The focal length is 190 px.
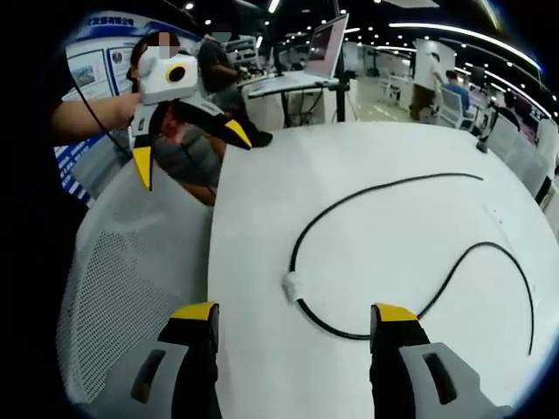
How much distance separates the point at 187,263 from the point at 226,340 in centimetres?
13.6

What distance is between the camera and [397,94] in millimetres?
2760

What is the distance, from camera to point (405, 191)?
296 mm

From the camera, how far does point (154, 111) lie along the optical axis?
0.15 m

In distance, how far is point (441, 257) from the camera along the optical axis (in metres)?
0.20

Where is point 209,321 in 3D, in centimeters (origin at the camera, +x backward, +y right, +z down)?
(-7.8, -4.0, 5.4)

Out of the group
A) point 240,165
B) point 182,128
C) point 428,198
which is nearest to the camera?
point 182,128

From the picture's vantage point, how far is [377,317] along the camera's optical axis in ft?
0.26

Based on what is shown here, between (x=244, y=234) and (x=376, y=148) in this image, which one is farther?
(x=376, y=148)

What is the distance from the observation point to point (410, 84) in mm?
2212

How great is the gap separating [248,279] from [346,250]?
13.3 centimetres

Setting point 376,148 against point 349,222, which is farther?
point 376,148

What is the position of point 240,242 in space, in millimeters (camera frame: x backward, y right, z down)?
(-261, -68, 37)

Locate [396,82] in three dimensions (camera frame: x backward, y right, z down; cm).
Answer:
(-258.5, 227.1, -281.2)

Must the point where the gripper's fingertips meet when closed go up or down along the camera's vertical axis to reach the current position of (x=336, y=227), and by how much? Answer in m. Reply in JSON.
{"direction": "up", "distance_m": 0.046}

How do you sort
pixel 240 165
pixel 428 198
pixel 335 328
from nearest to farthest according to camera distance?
1. pixel 335 328
2. pixel 428 198
3. pixel 240 165

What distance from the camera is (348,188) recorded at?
315mm

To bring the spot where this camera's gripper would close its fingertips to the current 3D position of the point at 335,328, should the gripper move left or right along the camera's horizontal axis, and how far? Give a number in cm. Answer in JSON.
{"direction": "right", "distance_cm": 4.8}

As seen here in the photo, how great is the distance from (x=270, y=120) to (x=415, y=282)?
1.73 meters

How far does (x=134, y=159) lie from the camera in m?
0.14

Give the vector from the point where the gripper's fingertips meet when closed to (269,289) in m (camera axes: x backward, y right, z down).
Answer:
(-0.084, -0.026, 0.026)

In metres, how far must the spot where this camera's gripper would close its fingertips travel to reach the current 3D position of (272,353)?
0.09

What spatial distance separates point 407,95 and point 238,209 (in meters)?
4.11

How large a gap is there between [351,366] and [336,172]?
326mm

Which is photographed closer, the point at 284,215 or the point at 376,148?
the point at 284,215

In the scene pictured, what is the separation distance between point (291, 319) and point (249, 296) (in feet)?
0.19

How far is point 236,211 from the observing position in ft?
1.00
